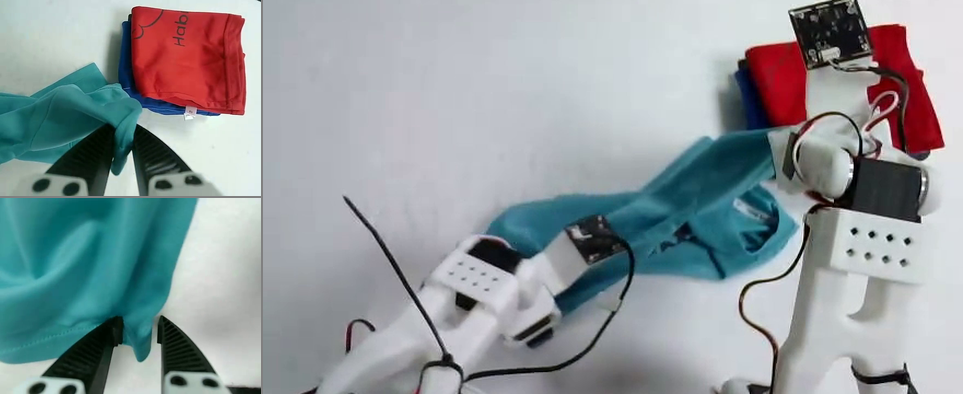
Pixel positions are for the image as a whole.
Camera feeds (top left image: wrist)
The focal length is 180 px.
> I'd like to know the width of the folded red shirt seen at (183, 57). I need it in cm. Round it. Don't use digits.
Fifteen centimetres
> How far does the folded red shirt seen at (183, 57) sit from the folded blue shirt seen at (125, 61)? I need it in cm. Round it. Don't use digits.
Eight centimetres
